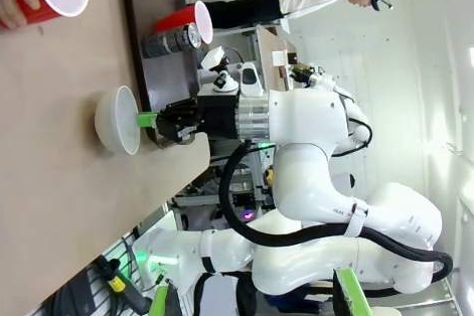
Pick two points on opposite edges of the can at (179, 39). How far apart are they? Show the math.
Real size ≈ 12.0 cm
Endpoints: (144, 50), (199, 34)
Apparent size = √((199 - 144)² + (50 - 34)²) = 57 px
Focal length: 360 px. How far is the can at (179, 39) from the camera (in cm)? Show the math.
Depth = focal length · real size / apparent size = 360 · 12.0 / 57 = 75.8 cm
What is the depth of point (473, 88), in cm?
277.8
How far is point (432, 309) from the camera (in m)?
3.123
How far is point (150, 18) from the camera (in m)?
0.758
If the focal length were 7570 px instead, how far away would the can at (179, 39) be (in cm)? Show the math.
Depth = focal length · real size / apparent size = 7570 · 12.0 / 57 = 1593.7 cm
